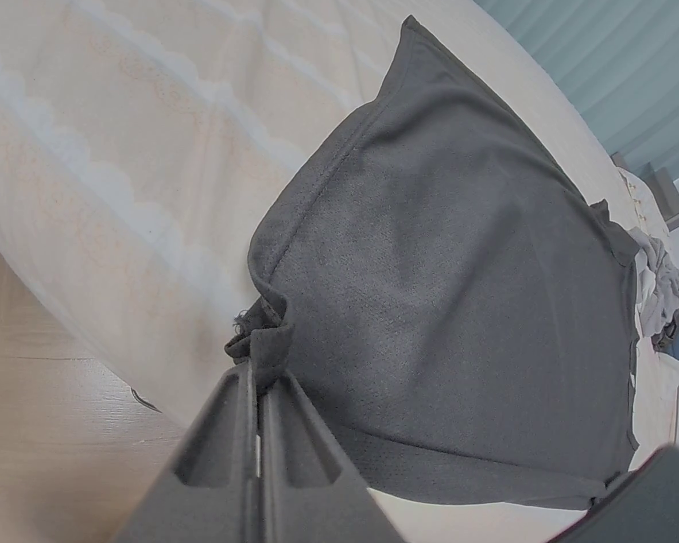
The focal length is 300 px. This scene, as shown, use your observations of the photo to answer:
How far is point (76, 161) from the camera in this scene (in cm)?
8.6

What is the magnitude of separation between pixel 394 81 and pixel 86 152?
0.23m

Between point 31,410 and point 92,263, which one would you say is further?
point 31,410

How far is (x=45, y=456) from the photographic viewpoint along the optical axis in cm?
29.0

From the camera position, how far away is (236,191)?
12.4cm

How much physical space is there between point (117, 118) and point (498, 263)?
240 millimetres

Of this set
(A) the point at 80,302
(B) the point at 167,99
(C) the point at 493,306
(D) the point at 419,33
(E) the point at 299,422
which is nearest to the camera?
(E) the point at 299,422

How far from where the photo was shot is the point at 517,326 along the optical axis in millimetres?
193

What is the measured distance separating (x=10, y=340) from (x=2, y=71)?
18.87 inches

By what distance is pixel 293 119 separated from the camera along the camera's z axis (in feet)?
0.51

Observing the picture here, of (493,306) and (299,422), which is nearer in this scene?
(299,422)

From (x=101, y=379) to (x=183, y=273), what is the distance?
17.85 inches

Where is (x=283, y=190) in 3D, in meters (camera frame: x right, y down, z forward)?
(-0.026, -0.039, 0.138)

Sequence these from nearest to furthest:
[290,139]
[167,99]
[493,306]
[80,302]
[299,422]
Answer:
[299,422], [80,302], [167,99], [290,139], [493,306]

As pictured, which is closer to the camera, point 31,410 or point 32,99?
point 32,99

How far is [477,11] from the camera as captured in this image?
71.6 cm

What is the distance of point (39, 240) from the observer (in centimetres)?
8.3

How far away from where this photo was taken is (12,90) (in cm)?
6.8

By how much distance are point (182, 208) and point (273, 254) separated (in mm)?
43

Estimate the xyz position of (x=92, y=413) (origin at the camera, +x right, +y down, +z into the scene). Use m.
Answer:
(-0.371, 0.252, 0.354)

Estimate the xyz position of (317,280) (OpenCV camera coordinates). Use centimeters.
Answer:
(-0.9, 0.4, 12.9)

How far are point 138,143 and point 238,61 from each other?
0.286ft

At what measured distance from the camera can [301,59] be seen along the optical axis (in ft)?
0.57
